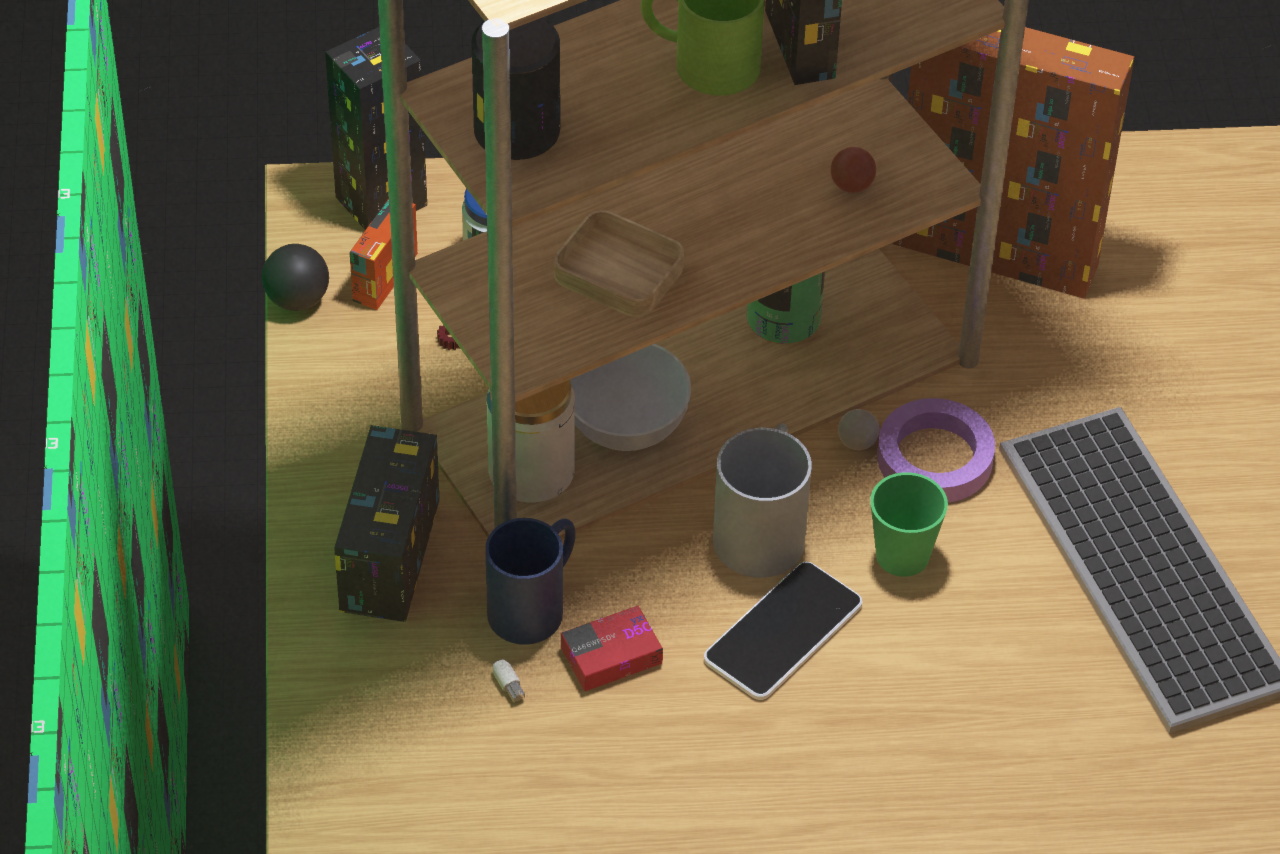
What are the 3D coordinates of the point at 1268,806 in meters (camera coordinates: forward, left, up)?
(3.104, -0.561, -0.339)

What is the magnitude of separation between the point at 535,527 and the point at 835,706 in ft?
1.044

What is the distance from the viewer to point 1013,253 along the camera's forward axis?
348.3 cm

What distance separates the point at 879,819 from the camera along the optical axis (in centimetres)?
308.8

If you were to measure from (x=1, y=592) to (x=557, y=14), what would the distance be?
121.1cm

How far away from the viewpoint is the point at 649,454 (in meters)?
3.344

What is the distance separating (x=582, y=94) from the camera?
301.4 centimetres

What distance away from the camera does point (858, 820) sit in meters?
3.087

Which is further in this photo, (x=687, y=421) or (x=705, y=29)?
(x=687, y=421)

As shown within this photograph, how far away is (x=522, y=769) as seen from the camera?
10.224 feet

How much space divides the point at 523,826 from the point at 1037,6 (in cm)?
213.5

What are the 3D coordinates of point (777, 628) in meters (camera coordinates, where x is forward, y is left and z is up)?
(3.212, -0.127, -0.186)

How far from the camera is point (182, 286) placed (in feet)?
14.790

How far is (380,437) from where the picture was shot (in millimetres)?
3235

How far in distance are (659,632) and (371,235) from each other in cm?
52.0
